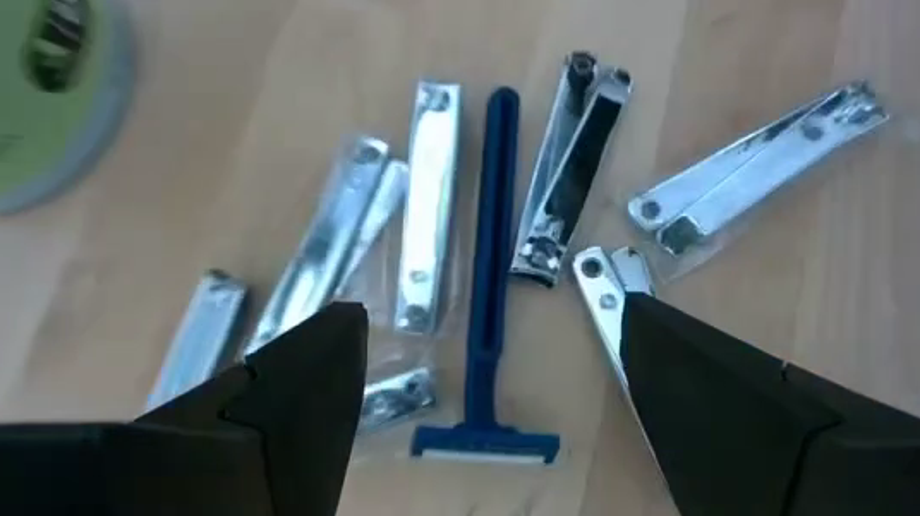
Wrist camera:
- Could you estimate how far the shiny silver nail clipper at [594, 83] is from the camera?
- Looks like 18.0 centimetres.
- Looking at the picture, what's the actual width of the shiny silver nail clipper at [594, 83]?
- roughly 1.8 centimetres
